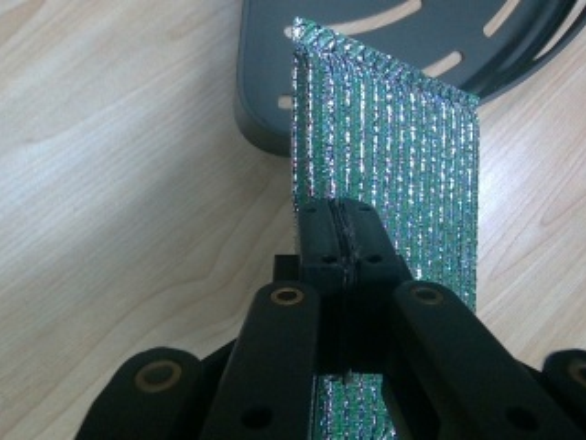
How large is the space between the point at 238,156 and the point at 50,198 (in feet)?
0.321

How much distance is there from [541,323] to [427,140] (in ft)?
0.522

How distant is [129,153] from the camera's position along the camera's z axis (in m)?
0.207

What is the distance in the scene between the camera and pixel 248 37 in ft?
0.709

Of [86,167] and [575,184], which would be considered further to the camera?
[575,184]

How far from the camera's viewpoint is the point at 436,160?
6.49 inches

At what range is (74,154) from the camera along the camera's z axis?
7.95 inches

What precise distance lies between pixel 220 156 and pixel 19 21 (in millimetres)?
120

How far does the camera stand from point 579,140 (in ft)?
0.826

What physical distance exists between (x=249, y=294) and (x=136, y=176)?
0.086 metres

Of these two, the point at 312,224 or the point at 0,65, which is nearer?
the point at 312,224

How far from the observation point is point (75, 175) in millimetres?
202

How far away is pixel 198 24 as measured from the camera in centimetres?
21.4

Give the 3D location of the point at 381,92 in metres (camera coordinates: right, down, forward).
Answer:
(0.032, -0.047, 0.144)

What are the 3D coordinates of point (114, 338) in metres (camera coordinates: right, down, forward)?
(-0.092, 0.061, 0.203)

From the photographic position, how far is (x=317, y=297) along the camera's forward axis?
73mm

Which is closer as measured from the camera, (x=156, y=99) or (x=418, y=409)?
(x=418, y=409)
